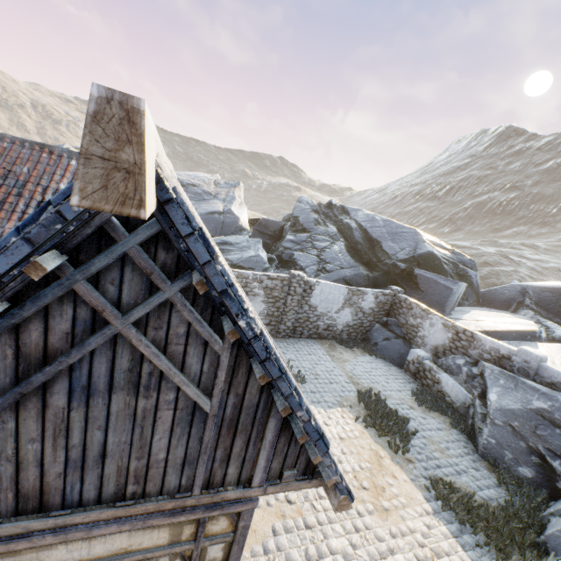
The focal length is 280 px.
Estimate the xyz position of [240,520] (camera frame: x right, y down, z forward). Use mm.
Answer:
(-421, 2529, 2959)

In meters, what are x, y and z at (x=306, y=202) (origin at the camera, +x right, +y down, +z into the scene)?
(2.18, -6.55, 23.67)

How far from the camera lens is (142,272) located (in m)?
1.94

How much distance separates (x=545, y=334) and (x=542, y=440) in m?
9.14

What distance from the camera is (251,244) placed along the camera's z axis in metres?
18.4

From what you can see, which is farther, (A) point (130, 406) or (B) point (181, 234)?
(A) point (130, 406)

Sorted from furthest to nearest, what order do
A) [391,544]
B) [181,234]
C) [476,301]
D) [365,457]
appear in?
[476,301] → [365,457] → [391,544] → [181,234]

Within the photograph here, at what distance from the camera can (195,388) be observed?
2.34m

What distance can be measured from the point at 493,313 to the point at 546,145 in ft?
309

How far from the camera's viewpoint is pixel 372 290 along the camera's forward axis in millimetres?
14555

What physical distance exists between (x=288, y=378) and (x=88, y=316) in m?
1.48

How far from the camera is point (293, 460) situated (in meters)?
3.03

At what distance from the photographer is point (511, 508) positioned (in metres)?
7.11

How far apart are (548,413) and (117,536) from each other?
432 inches

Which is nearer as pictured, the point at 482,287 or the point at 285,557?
the point at 285,557

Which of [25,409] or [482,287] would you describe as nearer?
[25,409]

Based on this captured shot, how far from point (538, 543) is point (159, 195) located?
10.4 metres

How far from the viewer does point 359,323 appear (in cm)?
1490

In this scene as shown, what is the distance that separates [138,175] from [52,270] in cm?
110

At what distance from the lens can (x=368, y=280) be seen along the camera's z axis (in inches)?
677

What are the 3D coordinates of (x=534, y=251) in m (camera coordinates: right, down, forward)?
(42.77, -4.95, 47.28)

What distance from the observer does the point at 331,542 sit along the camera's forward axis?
548 cm

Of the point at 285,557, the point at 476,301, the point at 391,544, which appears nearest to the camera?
the point at 285,557
